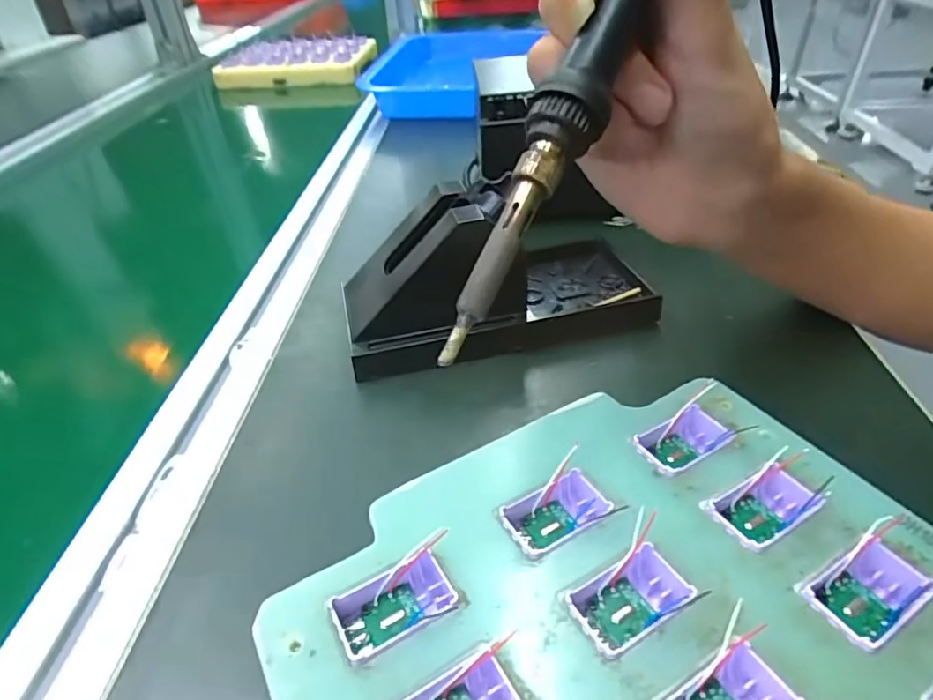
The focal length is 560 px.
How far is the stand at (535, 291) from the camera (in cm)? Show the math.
Edge pixels: (350, 357), (662, 297)
True size ≈ 16.2 cm
Size in pixels = √((662 - 350)² + (357 - 297)²) = 318 px
Distance from the camera = focal length × true size / size in pixels = 560 × 16.2 / 318 = 28.5 cm
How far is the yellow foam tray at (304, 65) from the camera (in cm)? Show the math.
Edge pixels: (213, 67), (374, 58)
True size ≈ 23.2 cm
Size in pixels = √((374 - 213)² + (67 - 58)²) = 161 px
Distance from the camera = focal length × true size / size in pixels = 560 × 23.2 / 161 = 80.7 cm
